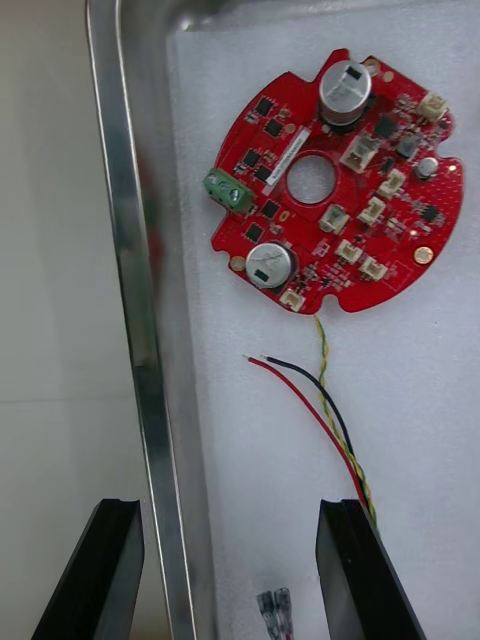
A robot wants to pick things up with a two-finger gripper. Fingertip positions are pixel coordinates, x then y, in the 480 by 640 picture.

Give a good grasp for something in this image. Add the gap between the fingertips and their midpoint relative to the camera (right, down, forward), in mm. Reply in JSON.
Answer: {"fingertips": [[223, 263], [321, 268]], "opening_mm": 38, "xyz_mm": [15, -20, 150]}

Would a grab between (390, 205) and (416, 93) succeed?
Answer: No

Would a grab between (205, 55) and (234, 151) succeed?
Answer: No

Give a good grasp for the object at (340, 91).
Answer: [[288, 94], [398, 107]]

